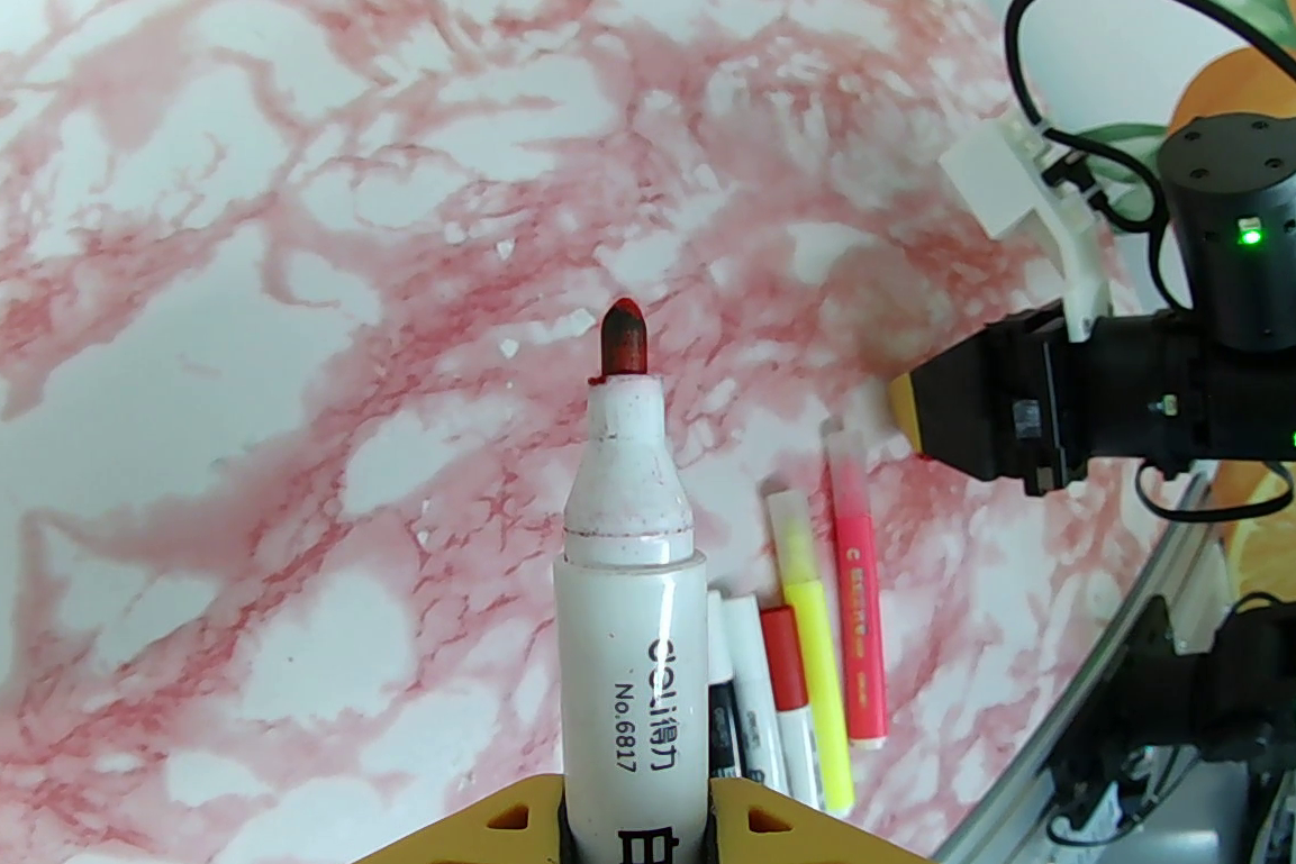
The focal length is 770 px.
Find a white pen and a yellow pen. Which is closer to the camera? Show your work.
White pen: at (628, 665), depth ≈ 7.1 cm
Yellow pen: at (812, 645), depth ≈ 27.2 cm
Compare the depths: 7.1 < 27.2
Answer: white pen
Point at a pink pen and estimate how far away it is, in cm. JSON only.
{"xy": [858, 631], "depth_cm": 28.9}
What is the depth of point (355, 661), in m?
0.20
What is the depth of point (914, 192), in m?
0.39
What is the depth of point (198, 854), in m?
0.17
